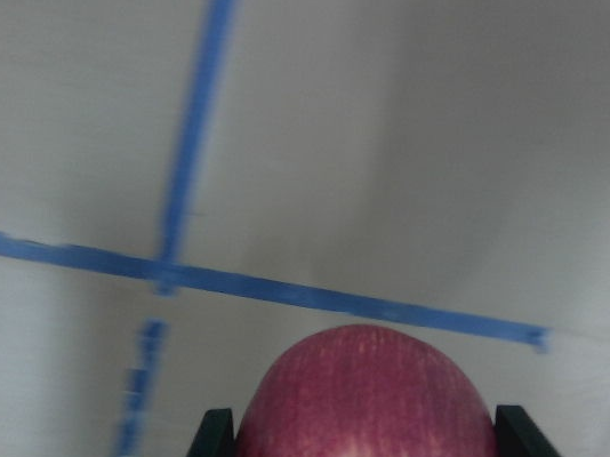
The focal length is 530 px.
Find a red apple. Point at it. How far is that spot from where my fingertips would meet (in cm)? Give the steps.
Where the fingertips would meet: at (361, 427), depth ≈ 16.0 cm
Red apple: at (364, 418), depth ≈ 12.3 cm
Forward = object depth − fingertip depth = 12.3 − 16.0 = -3.7 cm
Right of the fingertips ≈ -0.2 cm
Down from the fingertips ≈ -1.5 cm
Straight-line distance = √(forward² + right² + down²) = √((-3.7)² + (-0.2)² + (-1.5)²) = 4.0 cm
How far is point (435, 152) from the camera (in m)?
0.234
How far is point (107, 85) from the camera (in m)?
0.207
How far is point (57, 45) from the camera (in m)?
0.200
